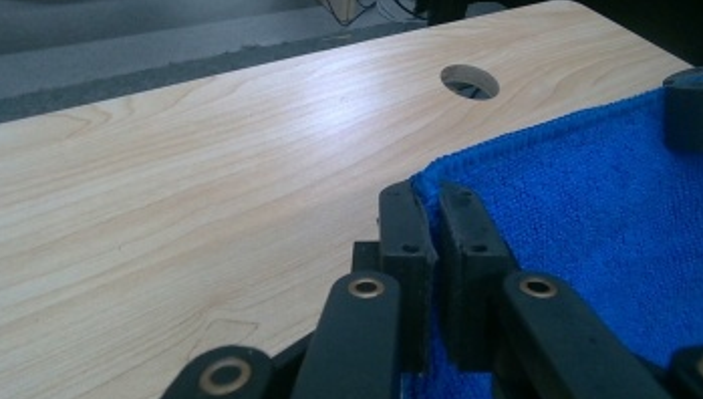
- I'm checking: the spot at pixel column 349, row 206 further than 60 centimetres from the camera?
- No
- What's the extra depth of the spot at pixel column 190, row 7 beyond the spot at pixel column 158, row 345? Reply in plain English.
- About 132.1 centimetres.
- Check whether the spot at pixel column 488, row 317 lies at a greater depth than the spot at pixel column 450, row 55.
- No
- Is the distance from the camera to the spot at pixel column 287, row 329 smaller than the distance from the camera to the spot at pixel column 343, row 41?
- Yes
